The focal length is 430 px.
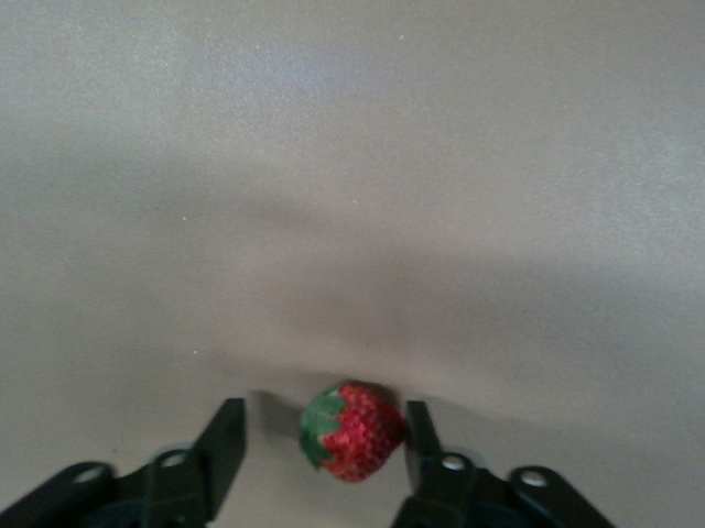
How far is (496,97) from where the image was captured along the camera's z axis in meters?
0.141

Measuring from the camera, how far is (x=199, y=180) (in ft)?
0.493

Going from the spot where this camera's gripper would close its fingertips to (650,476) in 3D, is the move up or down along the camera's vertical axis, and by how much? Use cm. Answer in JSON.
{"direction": "down", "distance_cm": 2.1}

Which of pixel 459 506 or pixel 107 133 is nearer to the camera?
pixel 459 506

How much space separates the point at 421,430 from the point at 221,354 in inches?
3.10

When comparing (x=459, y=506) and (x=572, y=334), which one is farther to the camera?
(x=572, y=334)

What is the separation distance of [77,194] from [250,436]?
0.365 ft

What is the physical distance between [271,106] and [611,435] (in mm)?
173

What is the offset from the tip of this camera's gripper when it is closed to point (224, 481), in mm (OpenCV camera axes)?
(-30, 7, -33)

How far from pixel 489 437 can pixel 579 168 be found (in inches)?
4.06

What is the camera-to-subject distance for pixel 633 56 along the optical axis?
5.36 inches

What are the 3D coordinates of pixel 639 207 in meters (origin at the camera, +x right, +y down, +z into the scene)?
(0.097, -0.020, 0.144)

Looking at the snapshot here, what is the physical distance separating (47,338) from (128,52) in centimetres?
11.1

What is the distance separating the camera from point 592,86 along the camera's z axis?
138mm

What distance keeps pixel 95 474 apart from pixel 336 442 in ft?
0.221

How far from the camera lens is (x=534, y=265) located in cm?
15.0

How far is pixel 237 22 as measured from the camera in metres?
0.140

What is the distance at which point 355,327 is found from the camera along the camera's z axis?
0.515 ft

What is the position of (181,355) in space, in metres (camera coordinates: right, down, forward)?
(-0.066, 0.034, 0.162)

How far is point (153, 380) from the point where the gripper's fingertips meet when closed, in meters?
0.069

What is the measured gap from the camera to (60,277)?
159 mm

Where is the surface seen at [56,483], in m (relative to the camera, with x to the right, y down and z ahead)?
(-0.071, 0.052, 0.101)

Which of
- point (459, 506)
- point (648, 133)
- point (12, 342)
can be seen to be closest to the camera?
point (459, 506)

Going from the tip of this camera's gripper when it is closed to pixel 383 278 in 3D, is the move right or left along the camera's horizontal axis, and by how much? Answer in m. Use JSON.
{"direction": "right", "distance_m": 0.021}

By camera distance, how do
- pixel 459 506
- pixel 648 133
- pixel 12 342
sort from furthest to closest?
pixel 12 342 → pixel 648 133 → pixel 459 506

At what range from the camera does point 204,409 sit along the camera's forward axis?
0.166 meters

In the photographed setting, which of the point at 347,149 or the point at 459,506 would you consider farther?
the point at 347,149
